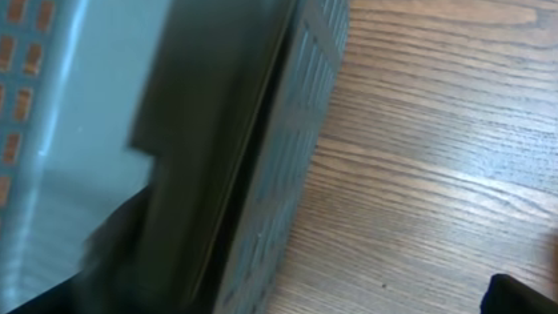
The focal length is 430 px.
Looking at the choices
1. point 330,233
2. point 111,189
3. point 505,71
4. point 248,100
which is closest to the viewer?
point 248,100

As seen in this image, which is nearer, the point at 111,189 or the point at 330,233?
the point at 330,233

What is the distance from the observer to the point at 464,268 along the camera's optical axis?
308mm

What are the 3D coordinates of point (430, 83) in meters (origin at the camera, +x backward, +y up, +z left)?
(-0.311, 0.054, -0.112)

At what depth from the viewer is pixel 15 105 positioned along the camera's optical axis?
34.1 cm

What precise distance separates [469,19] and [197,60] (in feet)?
0.987

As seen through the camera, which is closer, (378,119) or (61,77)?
(378,119)

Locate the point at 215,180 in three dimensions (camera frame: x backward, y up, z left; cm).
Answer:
(-5.8, -0.3, 0.8)

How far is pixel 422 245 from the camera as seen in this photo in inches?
12.44

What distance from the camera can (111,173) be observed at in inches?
14.09

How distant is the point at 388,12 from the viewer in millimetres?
318

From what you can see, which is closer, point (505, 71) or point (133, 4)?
point (505, 71)

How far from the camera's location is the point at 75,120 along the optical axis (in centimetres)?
36.3

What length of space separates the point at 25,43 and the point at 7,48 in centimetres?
1.5

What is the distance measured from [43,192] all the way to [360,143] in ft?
0.875

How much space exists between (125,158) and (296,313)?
0.184 metres

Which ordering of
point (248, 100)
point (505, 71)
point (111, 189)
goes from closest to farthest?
point (248, 100) < point (505, 71) < point (111, 189)

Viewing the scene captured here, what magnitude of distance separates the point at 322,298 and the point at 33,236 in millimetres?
249

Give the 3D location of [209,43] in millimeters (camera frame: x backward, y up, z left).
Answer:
(-54, 14, 9)

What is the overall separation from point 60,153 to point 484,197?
0.336m

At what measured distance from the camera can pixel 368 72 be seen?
1.061 feet

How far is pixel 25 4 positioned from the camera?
1.057 ft

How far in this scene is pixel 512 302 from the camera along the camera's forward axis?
82mm
